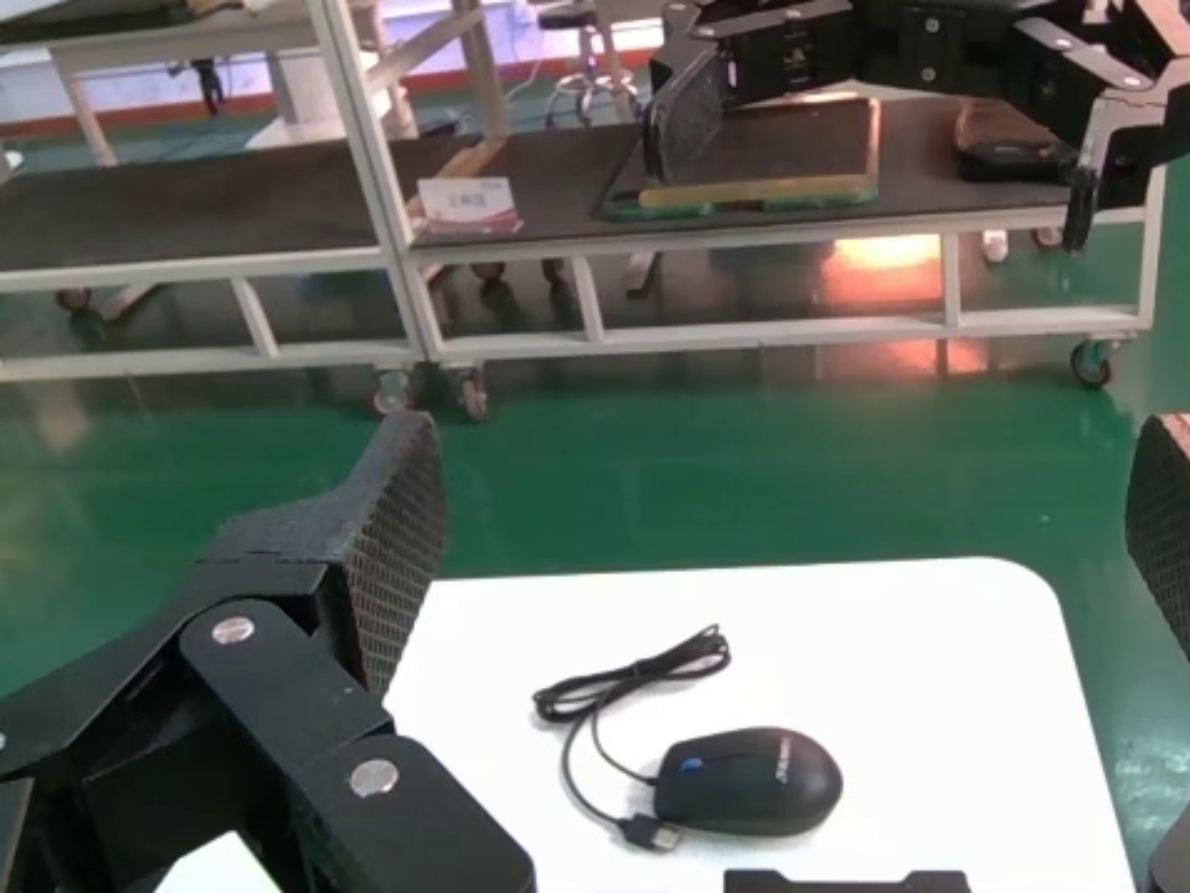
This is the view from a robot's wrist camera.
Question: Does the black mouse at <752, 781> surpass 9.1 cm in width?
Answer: No.

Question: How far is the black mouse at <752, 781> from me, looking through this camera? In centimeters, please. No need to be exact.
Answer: 60 cm.

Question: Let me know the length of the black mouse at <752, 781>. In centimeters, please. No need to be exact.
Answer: 10 cm.

